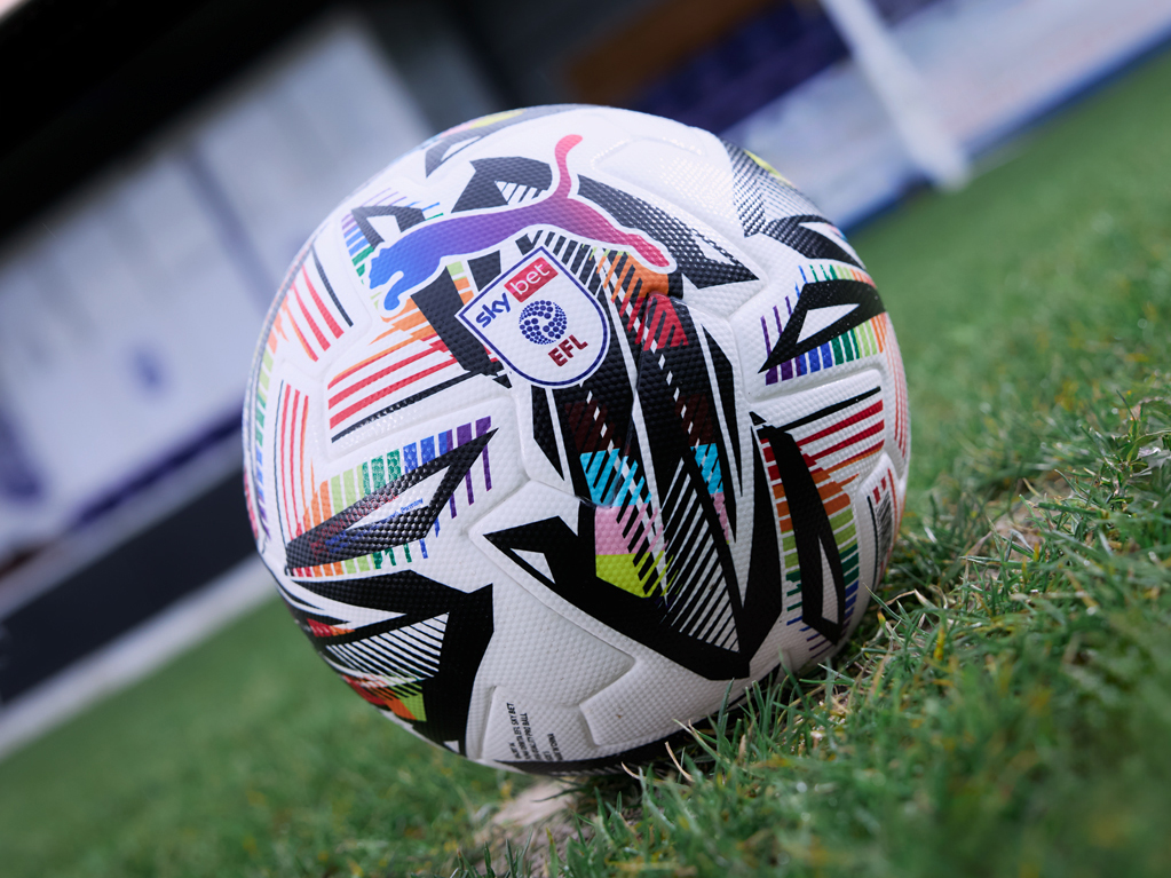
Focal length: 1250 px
Input: Measure how far point (843, 594) and the soccer ball at (571, 437) are from each other.
a) 6.9 centimetres
b) 11.8 centimetres
Output: b) 11.8 centimetres
Input: Is the gap between the camera and the soccer ball smaller than 20 centimetres?
a) Yes
b) No
Output: b) No
Input: What is the distance between the camera and point (349, 353)?
a) 41.3 centimetres
b) 71.3 centimetres
Output: a) 41.3 centimetres
Input: Distance of point (816, 429) relative to point (349, 353)?
a) 8.6 centimetres
b) 28.7 centimetres
c) 15.7 centimetres
d) 52.6 centimetres
Output: c) 15.7 centimetres
Input: Report the depth value at point (816, 429).
a) 111.4 centimetres
b) 68.0 centimetres
c) 182.5 centimetres
d) 41.5 centimetres
Output: d) 41.5 centimetres
Input: Range to point (843, 594)?
a) 43.5 centimetres
b) 24.5 centimetres
c) 13.7 centimetres
Output: a) 43.5 centimetres
Input: How far does the camera sit from point (508, 501)?
a) 60.7 centimetres
b) 39.4 centimetres
Output: b) 39.4 centimetres
